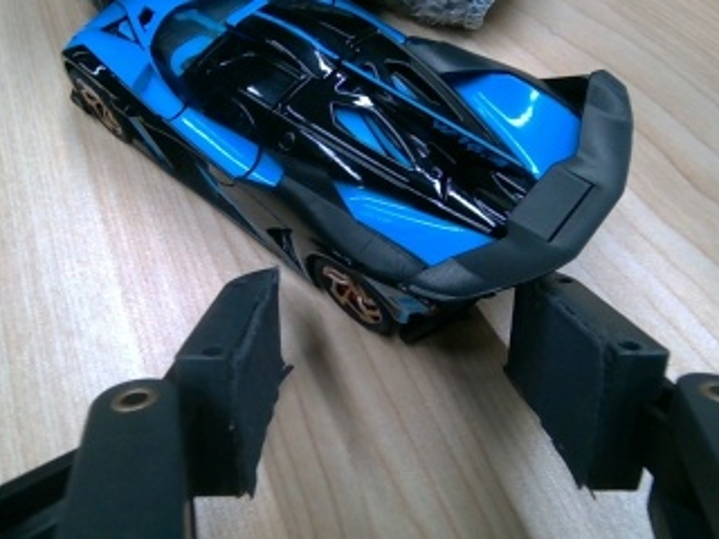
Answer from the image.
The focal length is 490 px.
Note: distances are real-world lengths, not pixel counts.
* **est. distance point (230, 263) to point (686, 86):** 147 mm.
* **estimated depth of point (639, 102):** 148 mm.
* **real distance point (405, 156) to point (639, 102):** 93 mm.
